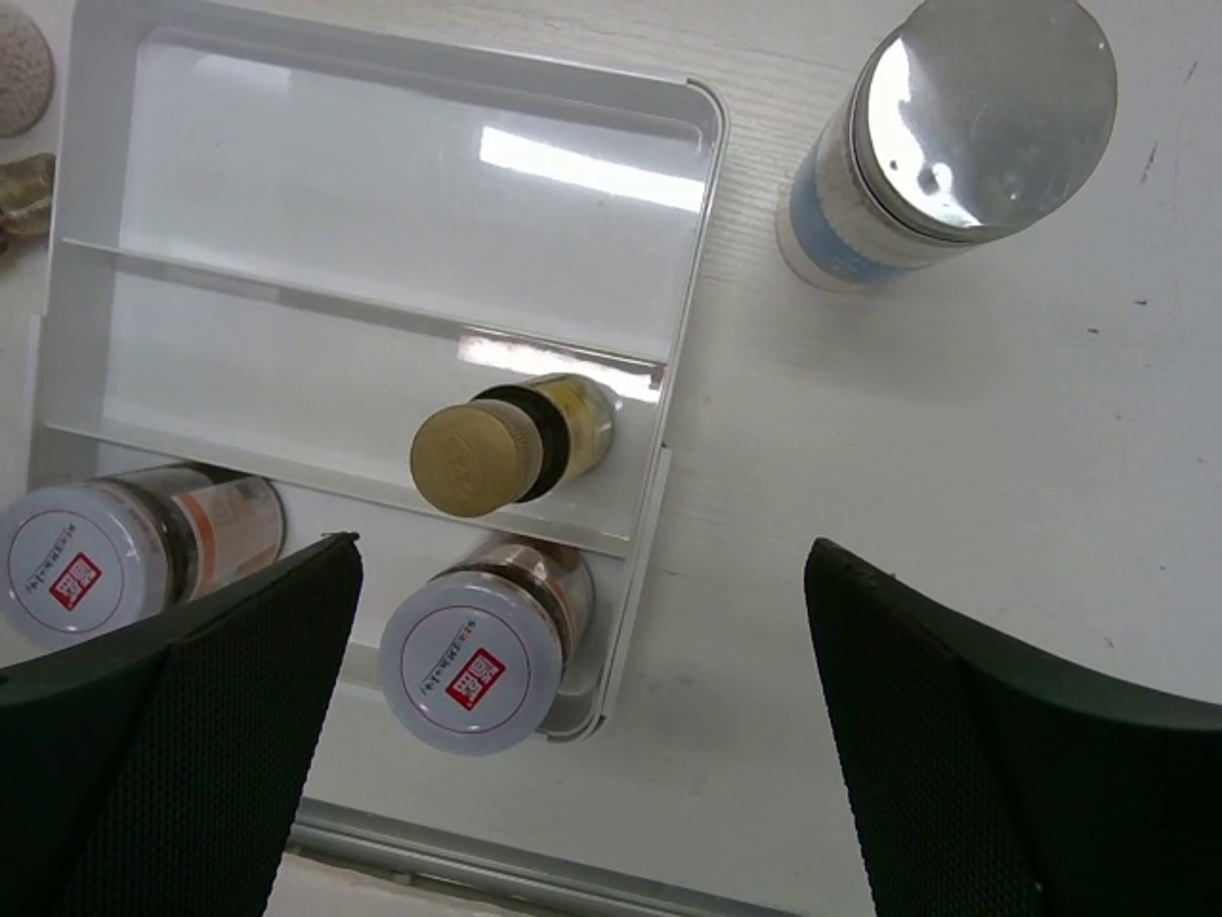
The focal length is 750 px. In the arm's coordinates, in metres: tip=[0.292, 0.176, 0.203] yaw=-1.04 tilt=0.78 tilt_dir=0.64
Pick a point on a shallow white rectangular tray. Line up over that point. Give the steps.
Shallow white rectangular tray: at (329, 230)
Going straight down, the gripper lands at: (638, 458)
Gap right in the image: about -0.140 m
Gap up in the image: about 0.099 m
Image right, in the arm's axes = (cos(yaw), sin(yaw)) = (cos(-1.04), sin(-1.04)) = (0.506, -0.862)
Image up, in the arm's axes = (-sin(yaw), cos(yaw)) = (0.862, 0.506)
Move = gap right * image right + gap up * image up = -0.140 * (0.506, -0.862) + 0.099 * (0.862, 0.506) = (0.014, 0.171) m
Goal = tip + move = (0.292, 0.176) + (0.014, 0.171) = (0.306, 0.347) m
Distance to move = sqrt(0.014^2 + 0.171^2) = 0.172 m
Lined up before moving (within 0.02 m)? 0.172 >= 0.02, so no
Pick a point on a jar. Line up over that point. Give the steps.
Jar: at (478, 650)
Going straight down, the gripper lands at: (638, 458)
Gap right in the image: about -0.046 m
Gap up in the image: about -0.055 m
Image right, in the arm's axes = (cos(yaw), sin(yaw)) = (cos(-1.04), sin(-1.04)) = (0.506, -0.862)
Image up, in the arm's axes = (-sin(yaw), cos(yaw)) = (0.862, 0.506)
Move = gap right * image right + gap up * image up = -0.046 * (0.506, -0.862) + (-0.055) * (0.862, 0.506) = (-0.071, 0.012) m
Goal = tip + move = (0.292, 0.176) + (-0.071, 0.012) = (0.221, 0.188) m
Distance to move = sqrt((-0.071)^2 + 0.012^2) = 0.072 m
Lined up before moving (within 0.02 m)? 0.072 >= 0.02, so no
